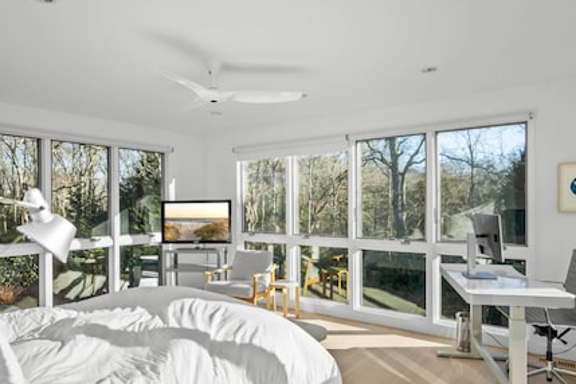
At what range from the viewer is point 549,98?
3802mm

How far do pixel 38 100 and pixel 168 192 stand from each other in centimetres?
208

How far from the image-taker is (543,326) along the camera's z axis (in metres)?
3.12

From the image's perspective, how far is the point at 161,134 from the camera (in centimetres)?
589

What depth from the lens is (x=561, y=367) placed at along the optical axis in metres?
3.38

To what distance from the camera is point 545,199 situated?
3798mm

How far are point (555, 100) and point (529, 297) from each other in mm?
2111

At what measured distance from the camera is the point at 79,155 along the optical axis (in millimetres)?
5150

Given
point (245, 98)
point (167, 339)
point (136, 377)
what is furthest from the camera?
point (245, 98)

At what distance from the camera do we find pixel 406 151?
4695mm

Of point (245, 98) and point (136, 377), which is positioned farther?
point (245, 98)

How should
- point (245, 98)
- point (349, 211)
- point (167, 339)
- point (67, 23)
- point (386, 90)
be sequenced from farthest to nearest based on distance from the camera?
point (349, 211) > point (386, 90) > point (245, 98) > point (67, 23) > point (167, 339)

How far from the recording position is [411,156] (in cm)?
466

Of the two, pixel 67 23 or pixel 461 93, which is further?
pixel 461 93

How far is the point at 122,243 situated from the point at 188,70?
9.67 feet

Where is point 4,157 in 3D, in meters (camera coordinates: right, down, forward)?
(-2.99, -0.35, 4.52)

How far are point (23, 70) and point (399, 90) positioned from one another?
321cm

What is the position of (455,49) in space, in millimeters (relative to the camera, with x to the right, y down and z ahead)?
(1173, -993, 3042)

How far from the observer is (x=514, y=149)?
13.3 feet

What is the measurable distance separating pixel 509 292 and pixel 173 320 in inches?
79.5

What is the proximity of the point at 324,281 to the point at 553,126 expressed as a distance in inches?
117

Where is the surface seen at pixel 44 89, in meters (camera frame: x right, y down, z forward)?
(-2.22, -0.93, 3.95)

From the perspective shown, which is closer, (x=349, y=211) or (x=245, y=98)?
(x=245, y=98)
